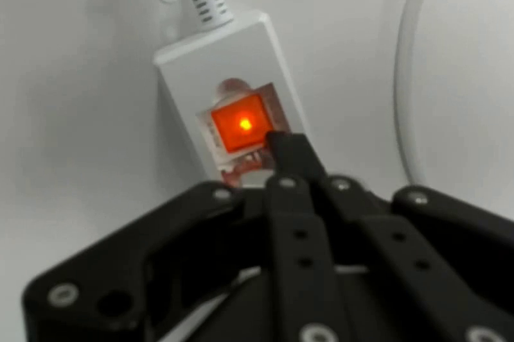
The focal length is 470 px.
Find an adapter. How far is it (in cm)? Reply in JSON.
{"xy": [224, 71], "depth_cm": 19.0}
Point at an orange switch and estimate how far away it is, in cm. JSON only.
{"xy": [241, 118], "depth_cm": 19.4}
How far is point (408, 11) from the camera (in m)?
0.221
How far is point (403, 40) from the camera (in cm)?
22.4
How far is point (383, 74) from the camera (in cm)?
22.8
